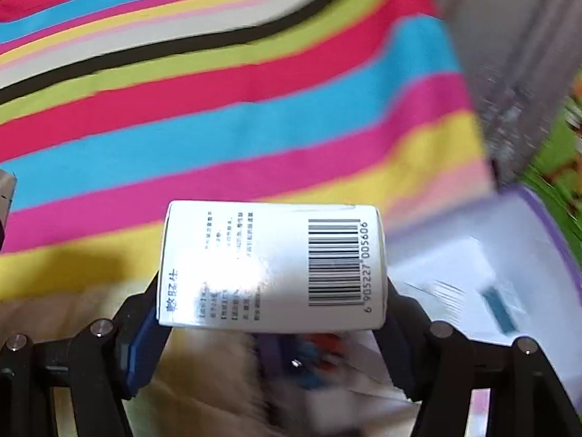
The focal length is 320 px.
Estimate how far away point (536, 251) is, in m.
0.25
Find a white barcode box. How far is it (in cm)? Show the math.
Pixel: (240, 266)
Endpoints: (271, 332), (274, 204)
Size in the image = sqrt((274 - 271)**2 + (332 - 204)**2) = 128 px
Real size ~ 3.8 cm
Distance from the camera = focal length * real size / size in the image = 320 * 3.8 / 128 = 9.5 cm
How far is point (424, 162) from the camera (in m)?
0.22
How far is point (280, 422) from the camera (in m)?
0.15
